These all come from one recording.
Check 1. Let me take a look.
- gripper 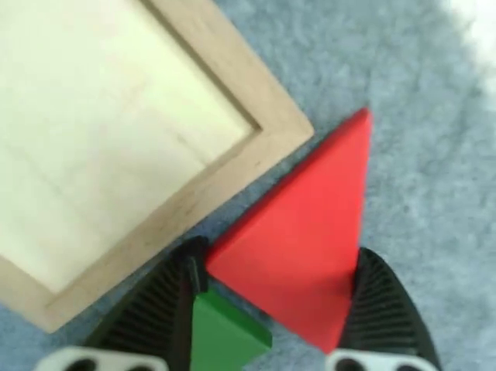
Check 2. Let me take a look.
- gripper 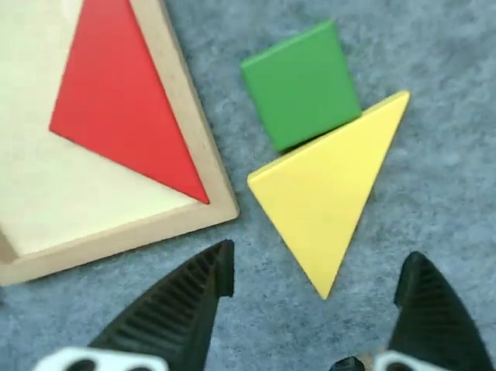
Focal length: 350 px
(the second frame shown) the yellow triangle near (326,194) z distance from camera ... 140 millimetres
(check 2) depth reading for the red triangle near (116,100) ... 130 millimetres
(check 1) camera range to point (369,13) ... 74 millimetres
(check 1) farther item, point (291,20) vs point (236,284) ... Point (236,284)
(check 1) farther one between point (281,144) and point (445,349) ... Point (445,349)
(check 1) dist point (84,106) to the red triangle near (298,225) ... 61 millimetres
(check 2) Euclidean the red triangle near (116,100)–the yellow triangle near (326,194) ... 88 millimetres
